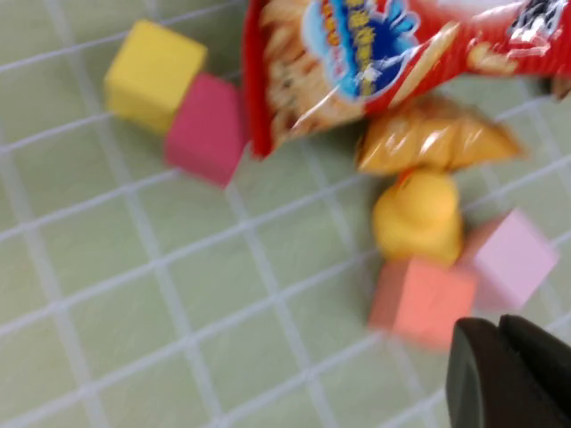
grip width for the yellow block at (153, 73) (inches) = 1.4
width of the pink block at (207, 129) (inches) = 1.4
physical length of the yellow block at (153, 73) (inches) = 2.0
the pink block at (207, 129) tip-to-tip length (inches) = 1.9
